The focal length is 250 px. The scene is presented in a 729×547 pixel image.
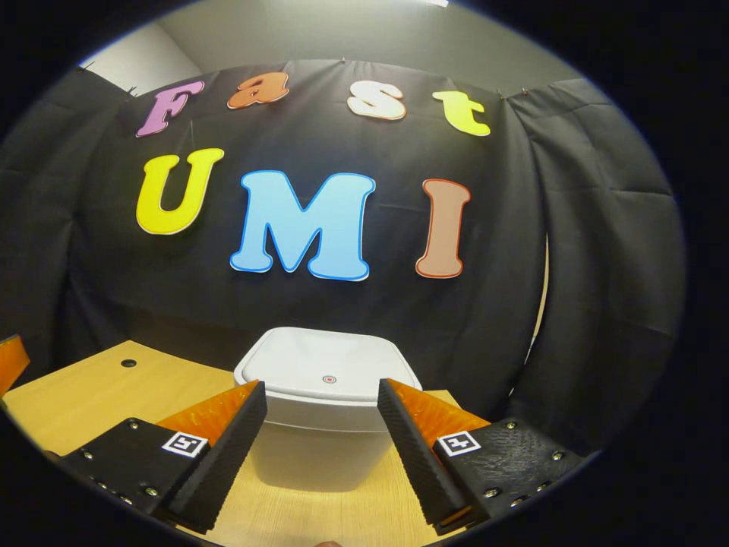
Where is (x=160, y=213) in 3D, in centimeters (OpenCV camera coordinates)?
(-57.3, -20.7, 48.8)

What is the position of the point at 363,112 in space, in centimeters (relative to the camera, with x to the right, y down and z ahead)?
(2.4, -56.2, 58.8)

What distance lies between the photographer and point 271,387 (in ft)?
0.623

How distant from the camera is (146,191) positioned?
46.9cm

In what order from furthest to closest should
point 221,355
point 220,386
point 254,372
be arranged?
point 221,355 > point 220,386 > point 254,372

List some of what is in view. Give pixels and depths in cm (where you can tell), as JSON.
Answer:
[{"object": "white garbage bin", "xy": [320, 425], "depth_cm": 19.3}, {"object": "worktop", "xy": [84, 395]}, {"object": "lid", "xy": [329, 364], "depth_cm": 26.4}]

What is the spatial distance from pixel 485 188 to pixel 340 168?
447 millimetres

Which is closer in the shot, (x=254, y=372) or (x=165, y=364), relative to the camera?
(x=254, y=372)

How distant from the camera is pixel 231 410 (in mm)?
90

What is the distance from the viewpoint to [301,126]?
1.833ft

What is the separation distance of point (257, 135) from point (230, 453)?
76.3cm

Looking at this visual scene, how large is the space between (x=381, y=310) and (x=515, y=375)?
0.565 m

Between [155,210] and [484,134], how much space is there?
109.6 centimetres

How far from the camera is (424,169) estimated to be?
61.0 centimetres

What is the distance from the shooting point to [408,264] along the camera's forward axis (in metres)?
0.625

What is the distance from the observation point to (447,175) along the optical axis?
24.47 inches

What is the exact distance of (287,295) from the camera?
57.6 cm

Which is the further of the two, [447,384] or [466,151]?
[447,384]
